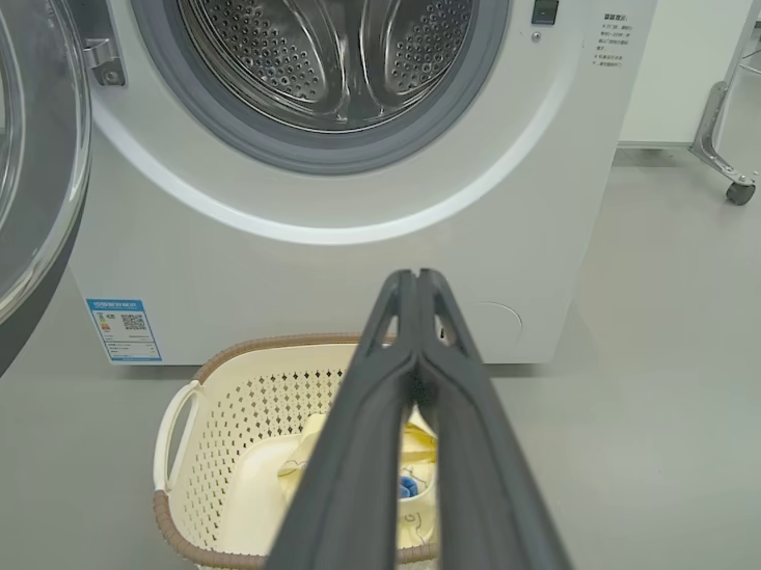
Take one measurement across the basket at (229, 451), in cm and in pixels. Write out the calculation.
Physical span ≈ 22.1 cm
Endpoints: (185, 557), (277, 339)
Span in pixels = √((277 − 185)² + (557 − 339)²) = 237 px
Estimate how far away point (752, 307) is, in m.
0.855
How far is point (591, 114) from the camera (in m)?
0.497
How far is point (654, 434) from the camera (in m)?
0.635
